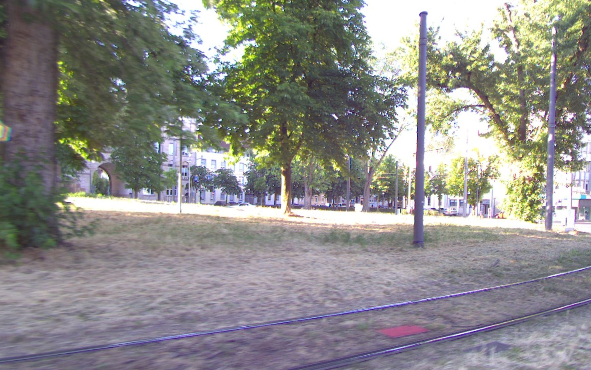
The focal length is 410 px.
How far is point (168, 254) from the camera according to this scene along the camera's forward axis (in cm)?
841

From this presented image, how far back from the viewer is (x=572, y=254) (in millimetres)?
12581

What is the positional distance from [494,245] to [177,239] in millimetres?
9255

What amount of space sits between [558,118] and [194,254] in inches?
1088

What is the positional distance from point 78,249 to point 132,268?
1.61m

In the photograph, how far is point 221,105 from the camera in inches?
314

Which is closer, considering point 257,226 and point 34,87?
point 34,87

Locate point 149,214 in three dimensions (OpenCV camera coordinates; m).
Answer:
(-5.64, 1.11, 16.46)

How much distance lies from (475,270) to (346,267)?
3151mm

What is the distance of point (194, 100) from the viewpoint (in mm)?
7613

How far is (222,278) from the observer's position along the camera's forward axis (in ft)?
22.4

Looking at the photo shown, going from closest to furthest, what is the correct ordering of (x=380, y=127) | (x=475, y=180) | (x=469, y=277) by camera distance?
(x=469, y=277)
(x=380, y=127)
(x=475, y=180)

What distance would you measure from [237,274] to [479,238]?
10.3m

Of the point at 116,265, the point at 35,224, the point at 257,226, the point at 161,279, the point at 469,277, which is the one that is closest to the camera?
the point at 161,279

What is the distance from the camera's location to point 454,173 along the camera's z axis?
232 ft

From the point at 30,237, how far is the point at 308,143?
1117 centimetres

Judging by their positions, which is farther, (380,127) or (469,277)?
(380,127)

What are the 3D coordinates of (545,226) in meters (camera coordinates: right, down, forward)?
(14.01, 2.23, 22.33)

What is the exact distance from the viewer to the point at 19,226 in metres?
7.53

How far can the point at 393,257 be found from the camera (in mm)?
9614

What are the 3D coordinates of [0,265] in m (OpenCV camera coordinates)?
(-4.72, 1.25, 6.88)

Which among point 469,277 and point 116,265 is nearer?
point 116,265

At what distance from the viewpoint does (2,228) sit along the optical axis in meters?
7.06
